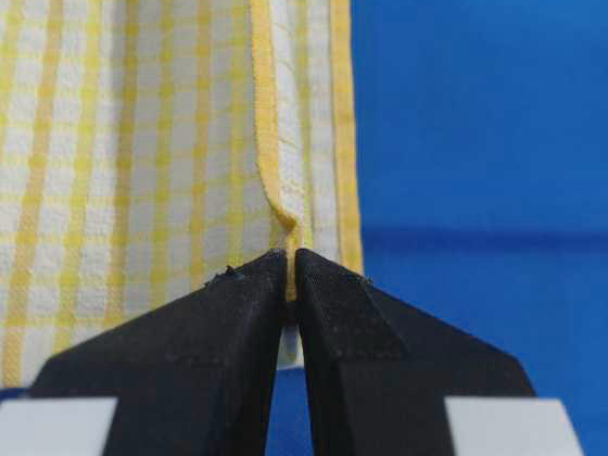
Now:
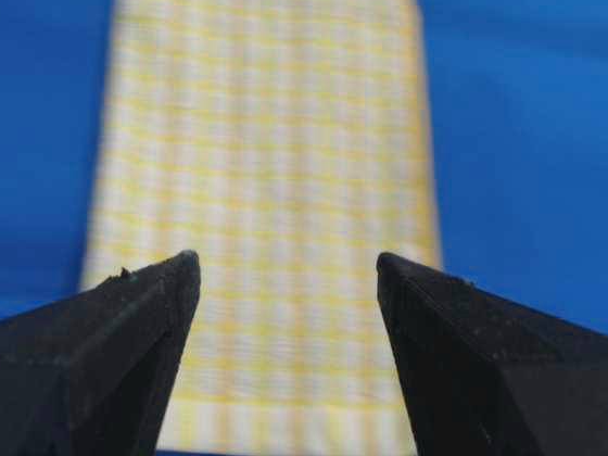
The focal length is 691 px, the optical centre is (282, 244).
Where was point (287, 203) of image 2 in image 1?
[192, 95]
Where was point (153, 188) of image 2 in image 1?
[28, 83]
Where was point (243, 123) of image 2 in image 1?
[137, 3]
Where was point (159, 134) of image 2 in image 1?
[34, 19]
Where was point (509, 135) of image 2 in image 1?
[453, 10]
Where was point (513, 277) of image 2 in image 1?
[460, 170]
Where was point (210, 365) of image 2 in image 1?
[104, 287]
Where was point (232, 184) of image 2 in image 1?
[126, 74]
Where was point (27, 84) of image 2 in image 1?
out of view
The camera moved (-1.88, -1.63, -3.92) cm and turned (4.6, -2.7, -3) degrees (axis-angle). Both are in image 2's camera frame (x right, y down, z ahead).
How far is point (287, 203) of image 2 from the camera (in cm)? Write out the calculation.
Match in image 1: (192, 95)
Lens distortion: small
Without the rotation = (192, 95) rotated by (-4.6, 2.7, 3) degrees = (232, 149)
Parallax in x = 232 - 287 = -55 px
Pixels from centre = 232 - 282 = -50 px
Depth = (focal length · move right - pixels from centre · move ahead) / parallax = (691 · (-1.88) - (-50) · (-3.92)) / (-55) = (-1299.08 - 196) / (-55) = -1495.08 / (-55) = 27.2 cm
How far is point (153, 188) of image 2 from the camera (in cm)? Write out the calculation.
Match in image 1: (28, 83)
Lens distortion: small
Without the rotation = (28, 83) rotated by (-4.6, 2.7, 3) degrees = (75, 131)
Parallax in x = 75 - 153 = -78 px
Pixels from centre = 75 - 282 = -207 px
Depth = (focal length · move right - pixels from centre · move ahead) / parallax = (691 · (-1.88) - (-207) · (-3.92)) / (-78) = (-1299.08 - 811.44) / (-78) = -2110.52 / (-78) = 27.1 cm
